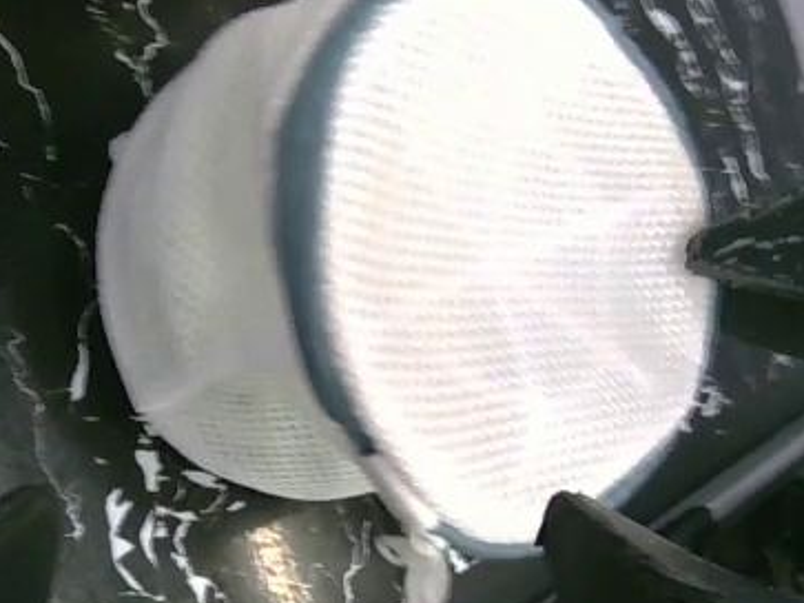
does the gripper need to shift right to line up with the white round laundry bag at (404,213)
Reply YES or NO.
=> YES.
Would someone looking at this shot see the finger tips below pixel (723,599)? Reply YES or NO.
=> NO.
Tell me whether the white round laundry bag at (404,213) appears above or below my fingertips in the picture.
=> Above.
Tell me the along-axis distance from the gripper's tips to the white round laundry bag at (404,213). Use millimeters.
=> 76 millimeters.
